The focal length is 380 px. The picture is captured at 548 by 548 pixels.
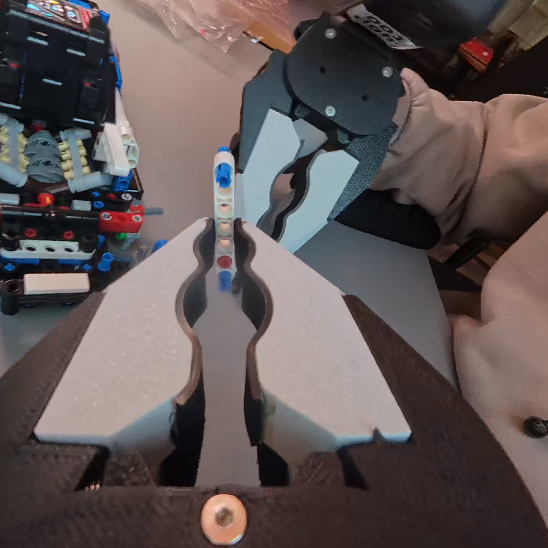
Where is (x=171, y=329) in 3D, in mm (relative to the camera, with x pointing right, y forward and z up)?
(-24, 83, -12)

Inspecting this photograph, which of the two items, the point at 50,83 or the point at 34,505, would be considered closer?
the point at 34,505

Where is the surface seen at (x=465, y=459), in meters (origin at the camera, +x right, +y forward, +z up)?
(0.029, 0.067, -0.030)

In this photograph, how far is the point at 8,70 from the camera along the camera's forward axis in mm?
150

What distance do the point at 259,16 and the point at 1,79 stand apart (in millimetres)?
428

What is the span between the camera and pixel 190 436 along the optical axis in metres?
0.166

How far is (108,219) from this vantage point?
0.598 ft

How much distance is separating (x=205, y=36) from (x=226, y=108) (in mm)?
124

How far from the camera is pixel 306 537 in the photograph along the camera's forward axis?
51 millimetres

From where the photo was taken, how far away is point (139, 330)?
82 mm

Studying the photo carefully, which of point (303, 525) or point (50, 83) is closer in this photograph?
point (303, 525)

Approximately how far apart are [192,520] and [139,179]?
0.244m

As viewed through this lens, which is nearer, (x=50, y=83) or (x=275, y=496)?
(x=275, y=496)

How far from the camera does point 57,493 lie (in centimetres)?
5.4

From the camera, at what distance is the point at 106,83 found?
0.179 m

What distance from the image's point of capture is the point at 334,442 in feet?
0.219
